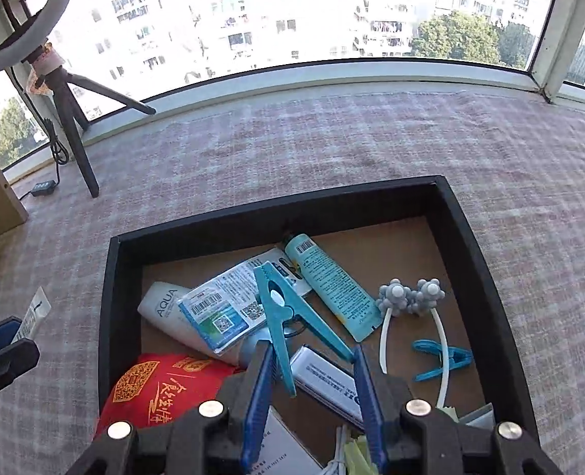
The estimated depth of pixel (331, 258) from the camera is 28.0 centimeters.
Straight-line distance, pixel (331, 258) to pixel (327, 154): 13.8 centimeters.
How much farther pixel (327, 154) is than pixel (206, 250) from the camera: 6.4 centimeters.
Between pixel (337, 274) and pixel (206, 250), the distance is 12.5 centimeters.
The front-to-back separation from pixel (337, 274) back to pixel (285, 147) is 11.1 centimeters.
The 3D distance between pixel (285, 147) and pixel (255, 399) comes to 32.4 centimeters.
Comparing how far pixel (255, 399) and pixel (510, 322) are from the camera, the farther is pixel (510, 322).
